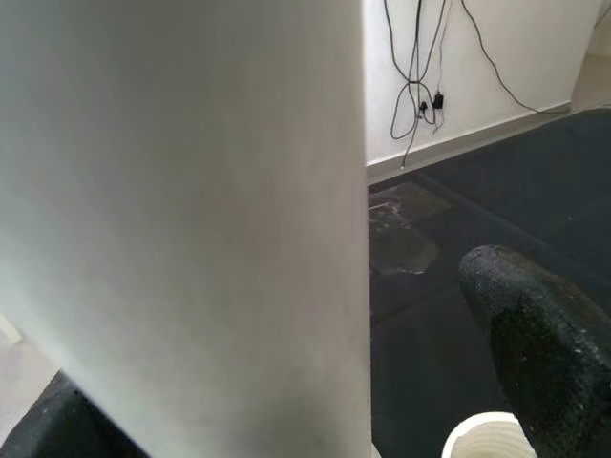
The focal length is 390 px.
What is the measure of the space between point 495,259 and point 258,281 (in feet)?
0.180

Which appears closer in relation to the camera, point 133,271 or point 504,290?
point 133,271

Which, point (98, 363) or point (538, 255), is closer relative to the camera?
point (98, 363)

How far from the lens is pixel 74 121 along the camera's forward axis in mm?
45

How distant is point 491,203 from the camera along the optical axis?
416 mm

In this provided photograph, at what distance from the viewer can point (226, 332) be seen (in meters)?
0.062

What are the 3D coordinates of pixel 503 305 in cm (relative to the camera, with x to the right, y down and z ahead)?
(3.9, 1.5, 7.6)

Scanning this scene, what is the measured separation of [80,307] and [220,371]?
0.024m

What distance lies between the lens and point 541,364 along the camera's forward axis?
0.067 m

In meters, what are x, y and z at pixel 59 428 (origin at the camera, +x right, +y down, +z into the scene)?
(-0.040, 0.032, 0.063)

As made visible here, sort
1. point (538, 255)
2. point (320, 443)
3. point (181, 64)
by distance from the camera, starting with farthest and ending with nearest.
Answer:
point (538, 255) > point (320, 443) > point (181, 64)

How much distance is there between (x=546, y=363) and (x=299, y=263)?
0.046 m

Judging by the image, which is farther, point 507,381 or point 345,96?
point 507,381

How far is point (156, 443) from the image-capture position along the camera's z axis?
0.228 feet

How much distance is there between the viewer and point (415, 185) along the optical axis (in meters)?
0.469

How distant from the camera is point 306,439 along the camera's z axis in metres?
0.072

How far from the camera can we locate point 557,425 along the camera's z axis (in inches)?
2.63

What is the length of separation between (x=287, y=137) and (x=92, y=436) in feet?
0.197

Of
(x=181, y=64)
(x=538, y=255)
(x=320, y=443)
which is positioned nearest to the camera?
(x=181, y=64)

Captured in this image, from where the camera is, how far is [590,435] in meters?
0.062

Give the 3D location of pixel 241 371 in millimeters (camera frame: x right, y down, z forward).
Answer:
(-11, 24, 66)

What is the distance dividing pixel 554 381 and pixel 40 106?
8.5cm
